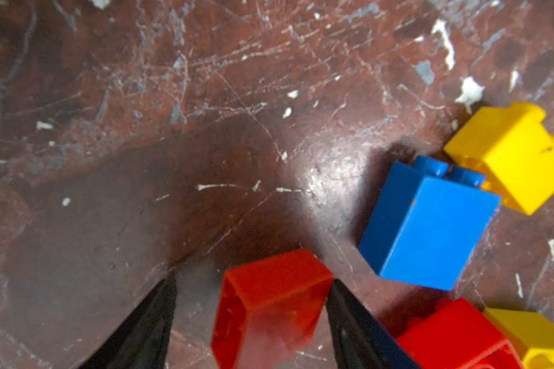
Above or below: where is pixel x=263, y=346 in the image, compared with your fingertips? below
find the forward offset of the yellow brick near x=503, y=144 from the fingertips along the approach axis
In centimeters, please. 0.6
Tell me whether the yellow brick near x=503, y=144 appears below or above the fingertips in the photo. above
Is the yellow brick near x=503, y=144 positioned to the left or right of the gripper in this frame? right
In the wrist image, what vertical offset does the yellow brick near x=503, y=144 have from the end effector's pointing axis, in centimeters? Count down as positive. -5.8
